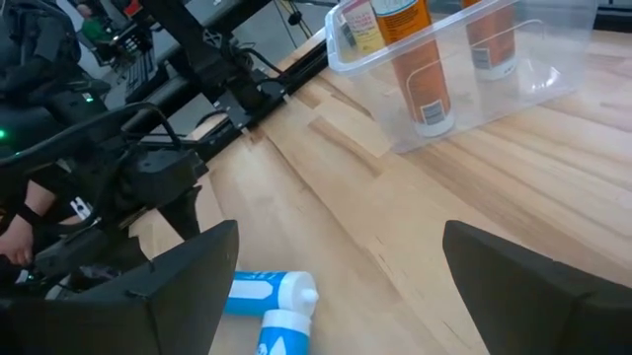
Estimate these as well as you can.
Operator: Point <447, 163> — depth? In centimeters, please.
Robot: 36.5 cm
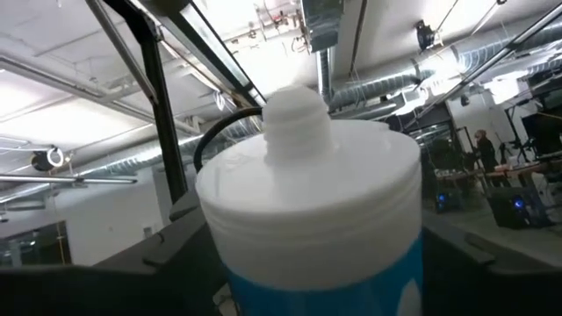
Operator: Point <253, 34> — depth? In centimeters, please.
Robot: 290.4 cm
